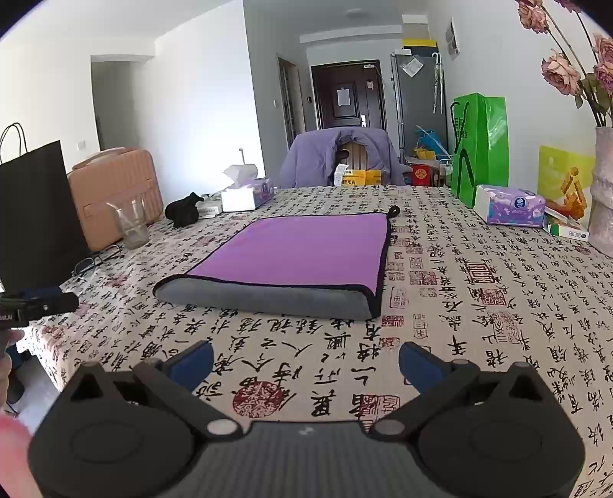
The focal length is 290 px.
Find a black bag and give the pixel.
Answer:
(36, 215)

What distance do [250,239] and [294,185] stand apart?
32.58 inches

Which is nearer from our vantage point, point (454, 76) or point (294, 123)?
point (454, 76)

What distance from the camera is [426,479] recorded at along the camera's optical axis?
1.50 inches

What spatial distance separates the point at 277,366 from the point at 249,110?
3070 millimetres

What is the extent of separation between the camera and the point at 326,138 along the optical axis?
1.167m

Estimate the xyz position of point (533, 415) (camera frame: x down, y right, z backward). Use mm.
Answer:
(34, 55, -46)

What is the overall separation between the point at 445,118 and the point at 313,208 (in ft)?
9.248

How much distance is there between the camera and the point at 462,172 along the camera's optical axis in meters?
0.593

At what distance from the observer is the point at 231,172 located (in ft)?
2.274

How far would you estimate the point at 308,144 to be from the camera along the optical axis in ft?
3.958

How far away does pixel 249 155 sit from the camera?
2.895 m

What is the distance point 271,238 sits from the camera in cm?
49.9

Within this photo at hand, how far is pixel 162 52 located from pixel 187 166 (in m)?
1.659

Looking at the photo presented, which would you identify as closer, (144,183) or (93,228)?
(93,228)

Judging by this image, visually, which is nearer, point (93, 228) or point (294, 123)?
point (93, 228)

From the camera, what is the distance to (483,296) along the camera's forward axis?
0.921 ft

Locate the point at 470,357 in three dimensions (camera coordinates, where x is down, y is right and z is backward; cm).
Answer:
(7.0, 14.1, -21.1)
